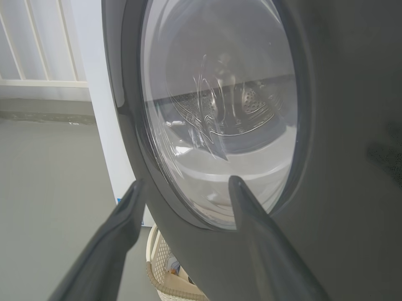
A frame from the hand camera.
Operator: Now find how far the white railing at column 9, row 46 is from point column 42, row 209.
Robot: 0.935 m.
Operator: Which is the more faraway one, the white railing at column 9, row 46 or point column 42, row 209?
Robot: The white railing at column 9, row 46.
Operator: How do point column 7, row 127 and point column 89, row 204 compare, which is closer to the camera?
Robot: Point column 89, row 204.
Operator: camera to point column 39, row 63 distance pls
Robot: 1.053 m.
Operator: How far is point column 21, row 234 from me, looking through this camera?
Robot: 0.578 m.
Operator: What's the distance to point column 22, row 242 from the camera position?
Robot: 0.558 m.
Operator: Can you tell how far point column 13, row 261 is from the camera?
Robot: 0.510 m.
